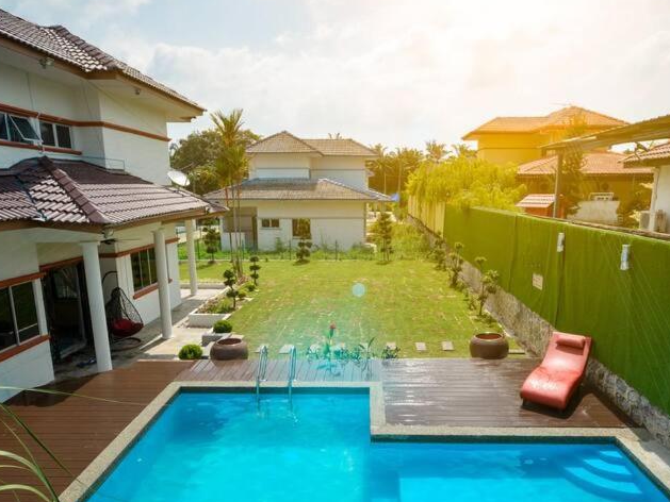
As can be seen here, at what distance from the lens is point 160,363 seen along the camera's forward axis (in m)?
11.8

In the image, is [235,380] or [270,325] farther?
[270,325]

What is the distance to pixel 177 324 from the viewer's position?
1539 centimetres

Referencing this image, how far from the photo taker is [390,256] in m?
27.6

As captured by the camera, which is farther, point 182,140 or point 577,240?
point 182,140

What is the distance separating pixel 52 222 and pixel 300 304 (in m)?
9.30

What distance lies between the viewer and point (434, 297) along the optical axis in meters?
18.2

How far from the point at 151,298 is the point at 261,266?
32.3ft

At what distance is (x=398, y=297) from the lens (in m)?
18.2

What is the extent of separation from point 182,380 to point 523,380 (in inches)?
286

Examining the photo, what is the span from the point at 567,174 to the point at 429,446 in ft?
82.9

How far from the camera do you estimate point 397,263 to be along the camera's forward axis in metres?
25.7

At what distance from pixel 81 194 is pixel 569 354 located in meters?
10.5

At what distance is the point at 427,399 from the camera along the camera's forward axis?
938cm

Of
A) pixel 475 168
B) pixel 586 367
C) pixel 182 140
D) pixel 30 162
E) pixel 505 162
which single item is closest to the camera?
pixel 586 367

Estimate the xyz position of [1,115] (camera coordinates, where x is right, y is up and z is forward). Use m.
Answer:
(-7.21, 2.90, 11.40)

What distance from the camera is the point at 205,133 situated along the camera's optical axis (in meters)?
69.7

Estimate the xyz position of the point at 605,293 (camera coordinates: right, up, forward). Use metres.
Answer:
(5.34, -0.85, 9.42)

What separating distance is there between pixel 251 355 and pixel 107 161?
7.03 m

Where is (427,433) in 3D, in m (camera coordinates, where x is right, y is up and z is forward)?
(1.59, -3.12, 8.12)

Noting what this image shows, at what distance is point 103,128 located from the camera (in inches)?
565

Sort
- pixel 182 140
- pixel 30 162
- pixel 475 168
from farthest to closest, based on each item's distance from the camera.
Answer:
pixel 182 140, pixel 475 168, pixel 30 162

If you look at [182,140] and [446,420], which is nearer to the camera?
[446,420]
